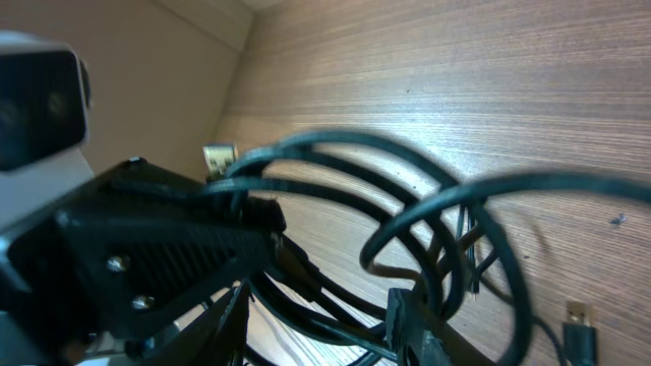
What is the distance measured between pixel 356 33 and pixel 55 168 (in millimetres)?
509

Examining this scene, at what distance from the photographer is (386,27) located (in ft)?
1.656

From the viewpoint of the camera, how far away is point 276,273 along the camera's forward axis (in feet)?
0.448

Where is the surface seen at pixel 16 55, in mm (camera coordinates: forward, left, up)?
(112, 105, 44)

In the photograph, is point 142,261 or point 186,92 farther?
point 186,92

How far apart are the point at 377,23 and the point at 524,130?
0.973 feet

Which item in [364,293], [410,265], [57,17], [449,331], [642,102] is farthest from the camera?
[57,17]

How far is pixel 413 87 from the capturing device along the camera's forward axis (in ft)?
1.452

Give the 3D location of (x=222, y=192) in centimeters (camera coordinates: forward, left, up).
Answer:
(12.4, 3.7, -0.4)

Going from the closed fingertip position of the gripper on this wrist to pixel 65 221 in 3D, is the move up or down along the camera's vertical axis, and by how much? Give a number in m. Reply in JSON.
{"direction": "up", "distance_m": 0.021}

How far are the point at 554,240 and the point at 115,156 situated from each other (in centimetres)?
79.9

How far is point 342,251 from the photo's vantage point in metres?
0.463

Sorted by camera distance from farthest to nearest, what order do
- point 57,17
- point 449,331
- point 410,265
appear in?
point 57,17
point 410,265
point 449,331

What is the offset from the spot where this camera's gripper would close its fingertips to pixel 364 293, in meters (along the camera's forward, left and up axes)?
(0.326, -0.055, -0.107)

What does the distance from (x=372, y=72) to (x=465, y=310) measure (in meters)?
0.349

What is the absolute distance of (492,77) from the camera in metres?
0.368

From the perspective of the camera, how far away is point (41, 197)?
0.136 meters

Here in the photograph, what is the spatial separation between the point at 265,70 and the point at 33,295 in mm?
688

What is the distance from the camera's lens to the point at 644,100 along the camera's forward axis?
273 millimetres

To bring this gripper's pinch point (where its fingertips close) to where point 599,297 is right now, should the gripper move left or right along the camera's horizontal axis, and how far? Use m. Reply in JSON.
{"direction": "right", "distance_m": 0.224}

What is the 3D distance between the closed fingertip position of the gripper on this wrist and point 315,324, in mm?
51

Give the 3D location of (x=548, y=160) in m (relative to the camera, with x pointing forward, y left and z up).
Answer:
(0.312, -0.216, 0.021)

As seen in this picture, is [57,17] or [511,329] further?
[57,17]

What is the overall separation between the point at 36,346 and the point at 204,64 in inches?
30.89

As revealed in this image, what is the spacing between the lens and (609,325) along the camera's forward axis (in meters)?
0.256

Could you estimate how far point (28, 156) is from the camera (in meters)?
0.125

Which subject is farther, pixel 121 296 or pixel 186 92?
pixel 186 92
